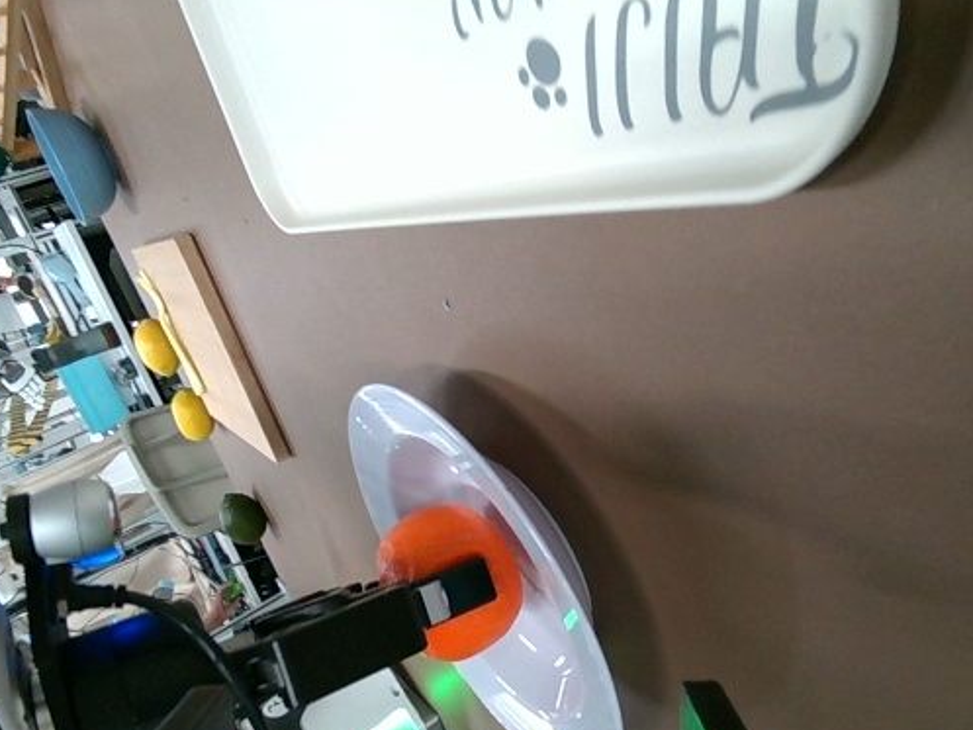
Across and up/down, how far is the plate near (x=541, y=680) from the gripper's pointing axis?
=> 2.9 centimeters right, then 10.2 centimeters down
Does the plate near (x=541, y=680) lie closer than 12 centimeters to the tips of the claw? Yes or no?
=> no
